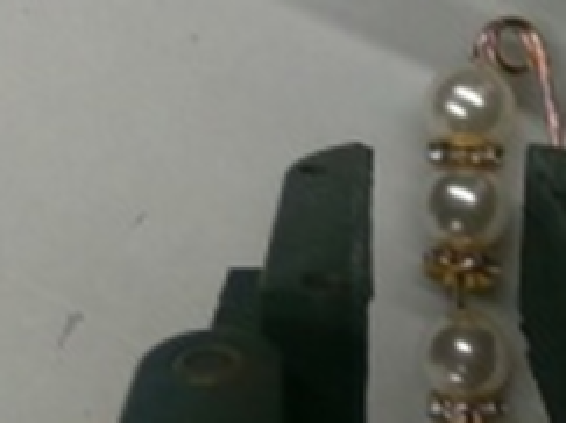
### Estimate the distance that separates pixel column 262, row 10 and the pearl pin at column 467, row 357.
roughly 0.057 m

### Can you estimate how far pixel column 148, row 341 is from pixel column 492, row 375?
roughly 0.051 m

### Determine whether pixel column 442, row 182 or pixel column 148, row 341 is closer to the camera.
pixel column 442, row 182

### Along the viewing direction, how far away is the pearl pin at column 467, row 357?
roughly 0.104 m

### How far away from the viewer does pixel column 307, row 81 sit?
roughly 0.127 m

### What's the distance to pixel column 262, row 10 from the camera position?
roughly 0.129 m

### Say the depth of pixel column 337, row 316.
roughly 0.075 m

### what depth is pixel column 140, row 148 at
roughly 0.135 m

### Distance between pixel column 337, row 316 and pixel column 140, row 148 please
roughly 0.067 m

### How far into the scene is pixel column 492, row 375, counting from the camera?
roughly 0.109 m

